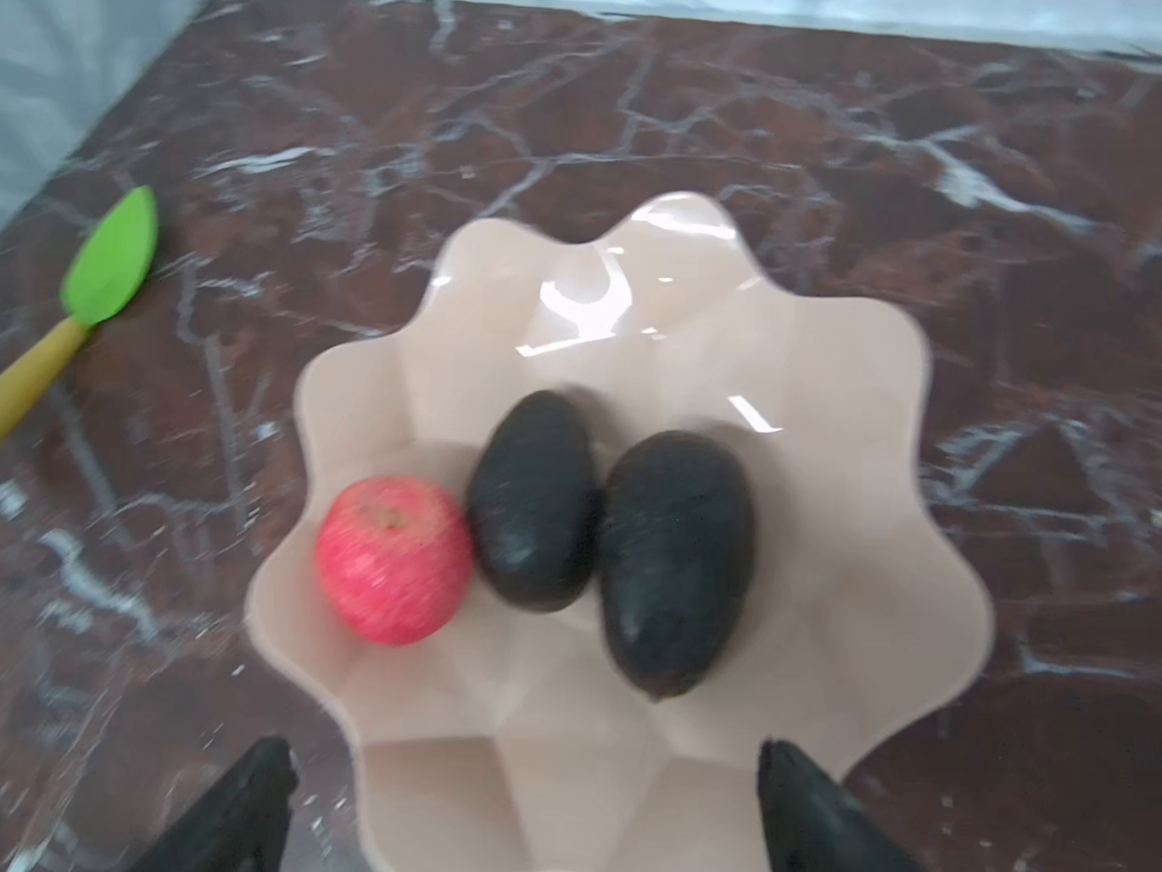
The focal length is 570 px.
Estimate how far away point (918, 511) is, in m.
0.187
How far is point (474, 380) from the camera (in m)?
0.282
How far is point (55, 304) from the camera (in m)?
0.433
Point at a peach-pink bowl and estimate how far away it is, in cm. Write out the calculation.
Pixel: (528, 771)
Edges: (306, 508), (990, 609)
Size in the image = sqrt((990 - 306)^2 + (609 - 508)^2) = 691 px
Actual size: about 23.9 cm
Depth = focal length * actual size / size in the image = 570 * 23.9 / 691 = 19.7 cm
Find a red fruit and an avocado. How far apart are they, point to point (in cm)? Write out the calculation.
Red fruit: pixel (393, 542), depth: about 20.2 cm
Avocado: pixel (675, 524), depth: about 19.6 cm
Offset in the image plane: about 9.8 cm
Depth offset = 20.2 - 19.6 = 0.6 cm
Total distance = sqrt(offset in the image plane^2 + depth offset^2) = sqrt(9.8^2 + 0.6^2) = 9.8 cm
